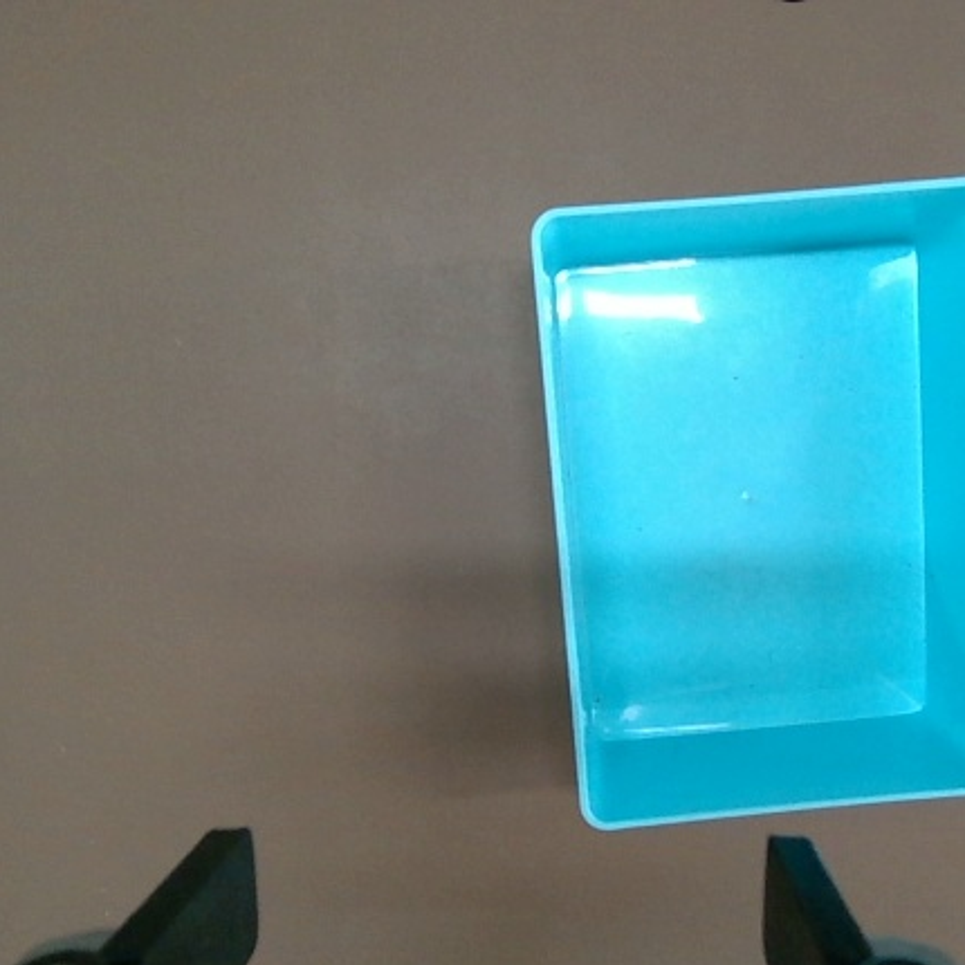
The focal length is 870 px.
What two moves in the plane at right angles to the fingers would put the TCP in line with the blue box at (786, 371), in centimetres? -> right by 14.3, up by 12.1
distance from camera to the blue box at (786, 371), in centimetres? Leave out the unit. -> 53.0
